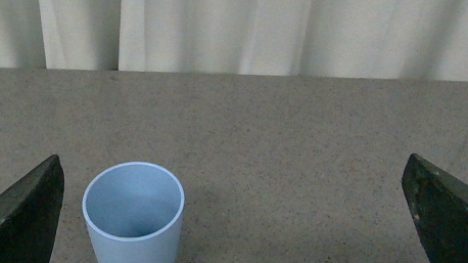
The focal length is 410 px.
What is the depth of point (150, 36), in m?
0.674
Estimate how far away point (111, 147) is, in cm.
53.0
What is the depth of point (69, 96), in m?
0.641
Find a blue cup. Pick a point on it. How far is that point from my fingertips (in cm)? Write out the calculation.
Where the fingertips would meet: at (226, 169), depth ≈ 10.2 cm
Blue cup: at (133, 205), depth ≈ 36.5 cm
Ahead = object depth − fingertip depth = 36.5 − 10.2 = 26.3 cm
Right of the fingertips ≈ -6.0 cm
Down from the fingertips ≈ 8.7 cm
Distance = √(ahead² + right² + down²) = √(26.3² + (-6.0)² + 8.7²) = 28.3 cm
